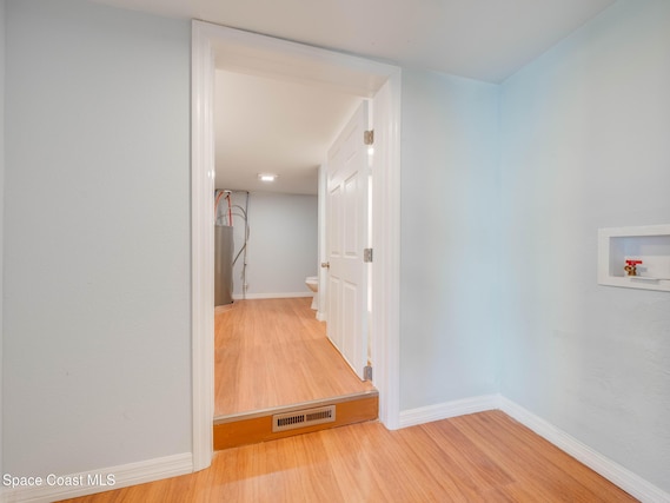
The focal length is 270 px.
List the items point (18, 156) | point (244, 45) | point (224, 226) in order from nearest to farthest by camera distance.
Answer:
point (18, 156) < point (244, 45) < point (224, 226)

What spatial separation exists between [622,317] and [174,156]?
2.02 m

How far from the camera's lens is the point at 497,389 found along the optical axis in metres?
1.68

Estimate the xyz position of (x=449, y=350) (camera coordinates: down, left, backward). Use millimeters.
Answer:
(583, -673, -1582)

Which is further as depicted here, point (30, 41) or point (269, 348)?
point (269, 348)

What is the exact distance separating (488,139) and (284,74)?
1262 mm

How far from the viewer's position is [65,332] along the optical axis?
3.47 ft

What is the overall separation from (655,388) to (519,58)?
1.63 m

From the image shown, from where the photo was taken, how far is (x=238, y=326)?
3084 mm

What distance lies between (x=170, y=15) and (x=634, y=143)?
2006 mm

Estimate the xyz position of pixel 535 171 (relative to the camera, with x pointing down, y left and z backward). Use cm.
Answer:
(-44, -109, -147)

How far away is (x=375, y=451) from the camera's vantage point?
4.29 feet

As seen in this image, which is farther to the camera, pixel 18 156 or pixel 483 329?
pixel 483 329

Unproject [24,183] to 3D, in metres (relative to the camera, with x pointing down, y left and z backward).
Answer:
(-0.26, 1.20, -1.01)

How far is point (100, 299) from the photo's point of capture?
109 centimetres

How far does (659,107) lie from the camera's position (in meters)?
1.02

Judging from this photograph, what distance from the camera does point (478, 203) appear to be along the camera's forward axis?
5.36 feet

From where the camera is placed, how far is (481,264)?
1.64m

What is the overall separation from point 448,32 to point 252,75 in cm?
104

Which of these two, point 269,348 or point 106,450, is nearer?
point 106,450

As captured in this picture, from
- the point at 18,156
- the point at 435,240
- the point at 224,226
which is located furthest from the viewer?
the point at 224,226

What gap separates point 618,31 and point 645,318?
118cm

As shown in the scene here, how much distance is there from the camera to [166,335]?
45.7 inches
